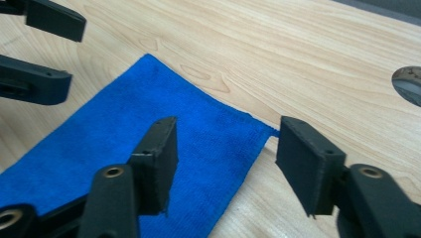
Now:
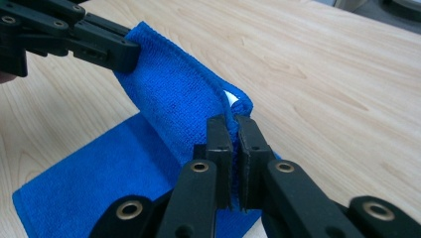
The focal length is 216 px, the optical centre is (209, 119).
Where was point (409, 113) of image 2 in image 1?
[353, 131]
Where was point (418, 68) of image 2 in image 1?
[368, 62]
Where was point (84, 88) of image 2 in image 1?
out of view
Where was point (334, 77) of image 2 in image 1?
[264, 87]
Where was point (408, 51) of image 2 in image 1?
[358, 37]
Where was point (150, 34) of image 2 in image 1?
moved
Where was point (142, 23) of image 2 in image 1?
moved
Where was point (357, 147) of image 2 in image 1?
[284, 193]
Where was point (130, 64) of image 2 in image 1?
moved
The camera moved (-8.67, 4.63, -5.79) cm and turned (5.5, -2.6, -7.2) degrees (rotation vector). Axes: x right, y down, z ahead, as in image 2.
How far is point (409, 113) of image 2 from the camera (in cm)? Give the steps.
In image 1: (353, 131)
Lens distortion: small
Without the rotation = (353, 131) rotated by (-5.5, 2.6, 7.2) degrees = (366, 172)
Shift in y = 172 - 113 = 59 px
Pixels from centre = 172 - 119 = 53 px
Depth = (focal length * move down - pixels from centre * move ahead) / shift = (216 * 4.63 - 53 * (-5.79)) / 59 = (1000.08 - (-306.87)) / 59 = 1306.95 / 59 = 22.2 cm
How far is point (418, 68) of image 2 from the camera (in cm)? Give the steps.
In image 1: (368, 62)
Lens distortion: small
Without the rotation = (368, 62) rotated by (-5.5, 2.6, 7.2) degrees = (386, 103)
Shift in y = 103 - 68 = 35 px
Pixels from centre = 103 - 119 = -16 px
Depth = (focal length * move down - pixels from centre * move ahead) / shift = (216 * 4.63 - (-16) * (-5.79)) / 35 = (1000.08 - 92.64) / 35 = 907.44 / 35 = 25.9 cm
